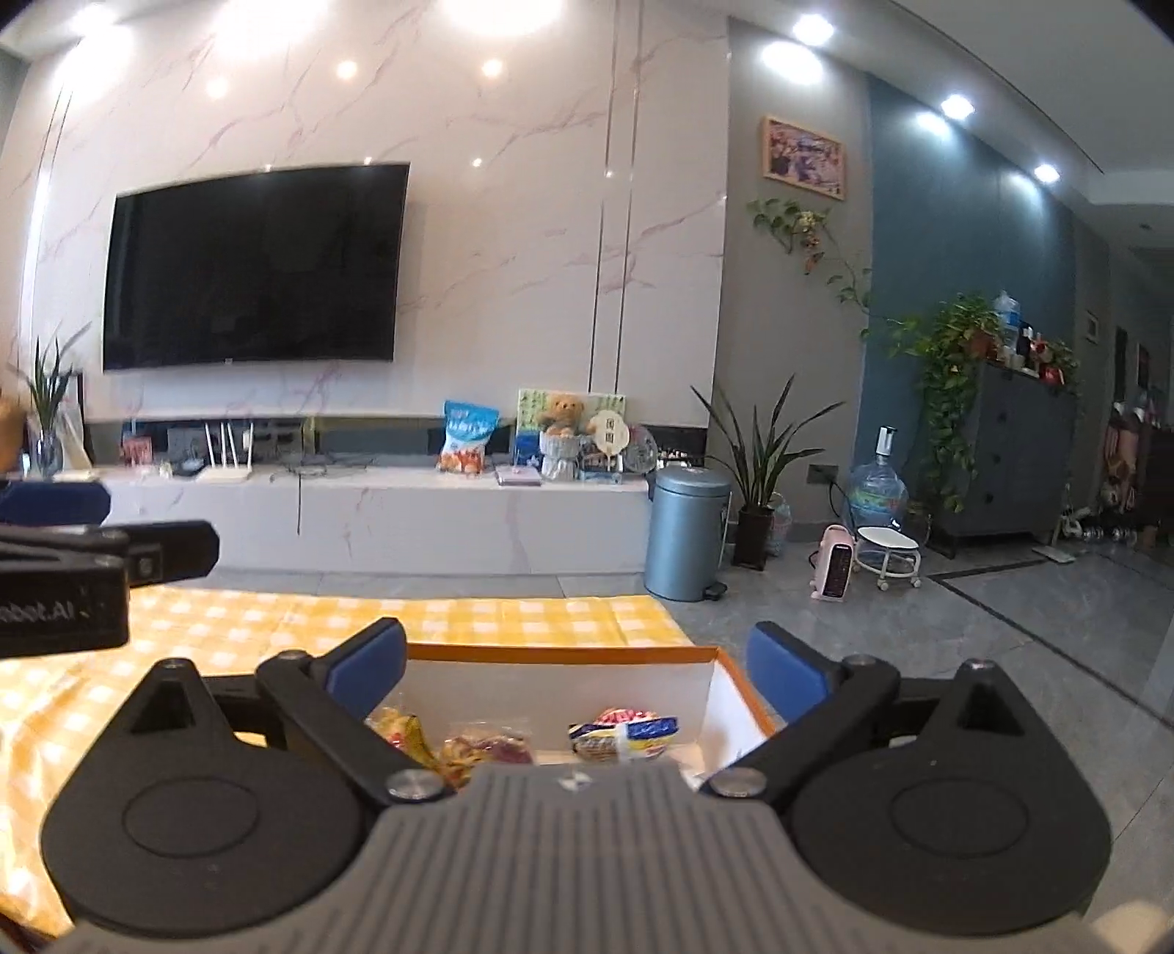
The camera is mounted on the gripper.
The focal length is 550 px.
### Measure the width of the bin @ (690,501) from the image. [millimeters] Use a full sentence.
Measured across, the bin @ (690,501) comes to 234 mm.

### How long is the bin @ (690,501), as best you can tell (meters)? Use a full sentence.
At full length, the bin @ (690,501) measures close to 0.422 m.

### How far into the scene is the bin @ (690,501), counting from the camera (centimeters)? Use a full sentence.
The bin @ (690,501) sits 162.5 cm from the camera.

